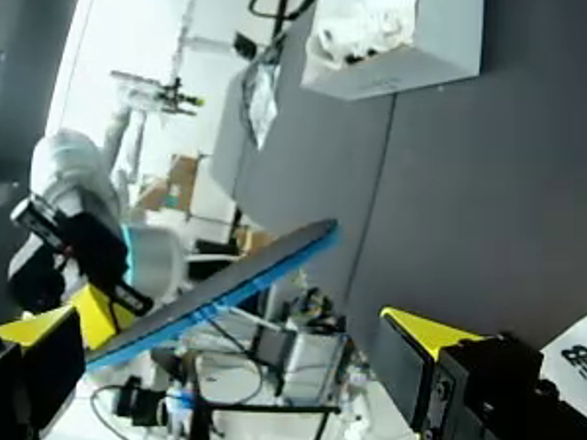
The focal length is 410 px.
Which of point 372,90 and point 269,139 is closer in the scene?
point 372,90

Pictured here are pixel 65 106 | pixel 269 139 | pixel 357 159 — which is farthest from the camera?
pixel 65 106

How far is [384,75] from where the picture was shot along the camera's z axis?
538mm

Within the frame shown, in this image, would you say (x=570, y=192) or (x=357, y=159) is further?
(x=357, y=159)

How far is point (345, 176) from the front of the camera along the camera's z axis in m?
0.75

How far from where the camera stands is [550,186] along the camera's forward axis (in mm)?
319

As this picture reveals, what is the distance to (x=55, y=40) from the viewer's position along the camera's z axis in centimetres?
387.6

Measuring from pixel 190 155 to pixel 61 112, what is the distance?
1.67 m

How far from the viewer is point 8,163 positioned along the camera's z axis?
13.085ft

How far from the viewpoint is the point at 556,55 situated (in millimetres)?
313

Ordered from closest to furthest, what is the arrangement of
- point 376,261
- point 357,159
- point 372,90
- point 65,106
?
point 376,261 → point 372,90 → point 357,159 → point 65,106

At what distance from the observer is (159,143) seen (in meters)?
4.43

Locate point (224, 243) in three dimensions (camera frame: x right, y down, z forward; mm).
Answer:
(-828, 285, 4935)

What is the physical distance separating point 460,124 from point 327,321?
5.854 ft

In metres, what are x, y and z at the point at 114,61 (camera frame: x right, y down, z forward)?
(-2.074, -1.842, 4.273)

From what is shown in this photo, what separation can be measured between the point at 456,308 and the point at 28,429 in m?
0.42

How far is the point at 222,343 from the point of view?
2.23 m

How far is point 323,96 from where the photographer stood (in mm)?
922

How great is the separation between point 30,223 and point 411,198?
44.6 centimetres

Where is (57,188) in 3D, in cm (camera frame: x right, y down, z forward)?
(-21.9, -2.5, 34.2)

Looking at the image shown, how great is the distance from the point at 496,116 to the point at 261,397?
2285 mm

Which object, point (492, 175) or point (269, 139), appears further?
point (269, 139)

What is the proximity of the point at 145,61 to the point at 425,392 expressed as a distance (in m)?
4.98
